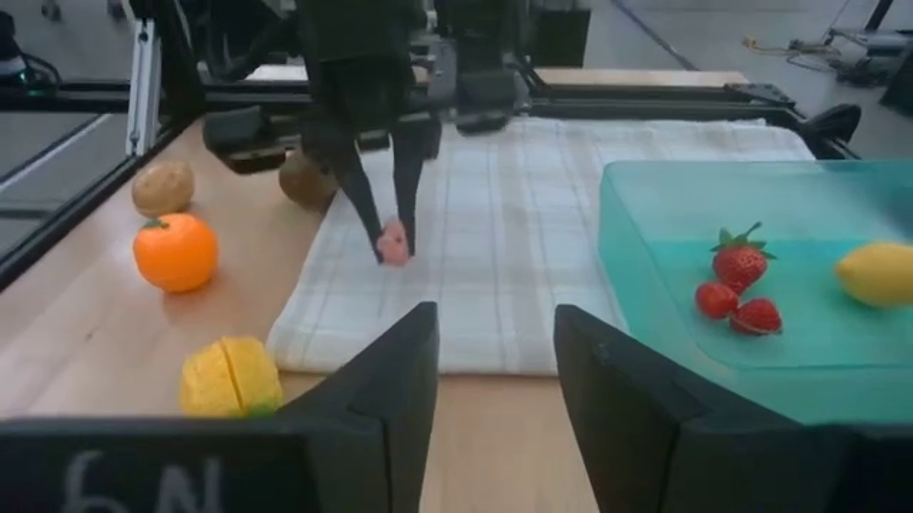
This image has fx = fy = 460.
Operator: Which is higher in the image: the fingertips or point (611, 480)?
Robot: In the image, the fingertips appear higher than point (611, 480).
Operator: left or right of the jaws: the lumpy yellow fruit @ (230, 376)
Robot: Confirmed: left.
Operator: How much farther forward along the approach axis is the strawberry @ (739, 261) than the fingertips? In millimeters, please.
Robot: 200 millimeters ahead.
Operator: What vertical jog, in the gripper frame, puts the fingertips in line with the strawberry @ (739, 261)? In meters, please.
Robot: Shift 0.061 meters down.
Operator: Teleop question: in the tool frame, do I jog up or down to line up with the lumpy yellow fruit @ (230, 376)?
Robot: The gripper should go down.
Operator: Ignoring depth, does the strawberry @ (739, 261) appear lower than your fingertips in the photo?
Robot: No.
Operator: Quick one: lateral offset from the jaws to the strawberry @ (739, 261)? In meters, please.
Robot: 0.187 meters to the right or so.
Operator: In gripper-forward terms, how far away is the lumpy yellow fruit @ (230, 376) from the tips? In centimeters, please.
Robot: 9.8 centimeters more.
